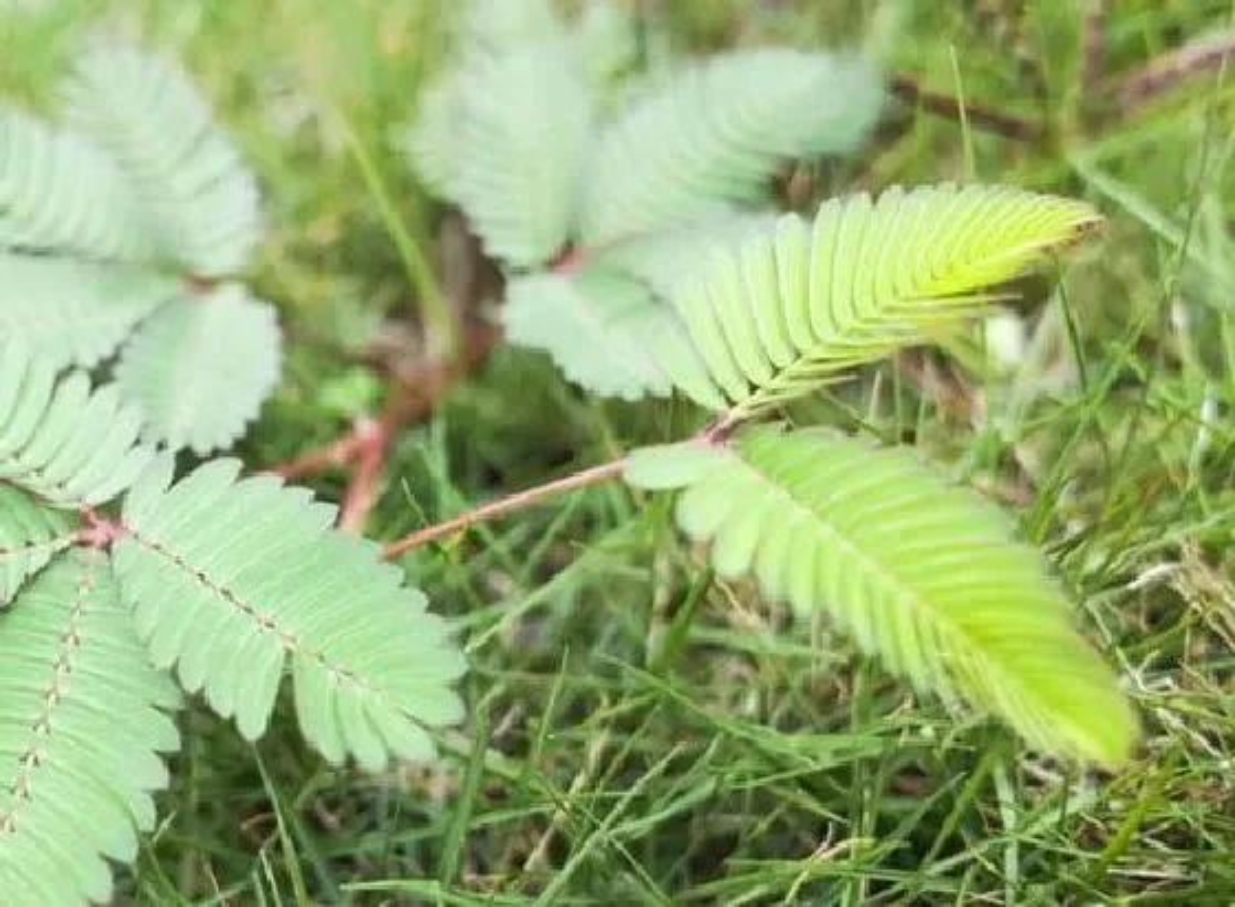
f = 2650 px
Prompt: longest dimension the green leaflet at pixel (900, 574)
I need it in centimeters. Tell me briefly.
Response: 4 cm, roughly.

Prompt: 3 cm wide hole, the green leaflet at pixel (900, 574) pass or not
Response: Yep

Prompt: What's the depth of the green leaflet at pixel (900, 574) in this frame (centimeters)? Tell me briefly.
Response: Around 20 cm.

